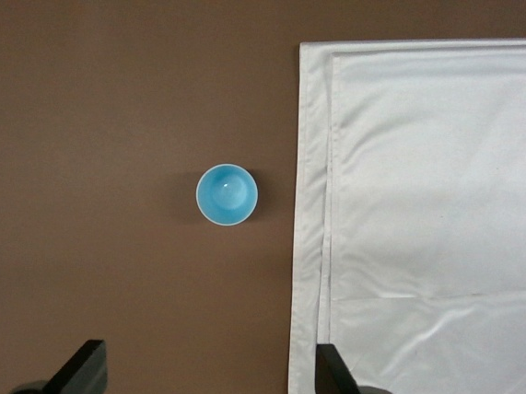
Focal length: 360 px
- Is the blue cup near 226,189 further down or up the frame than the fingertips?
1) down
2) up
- 2
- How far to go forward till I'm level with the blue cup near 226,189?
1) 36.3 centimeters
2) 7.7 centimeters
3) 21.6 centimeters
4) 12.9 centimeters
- 1
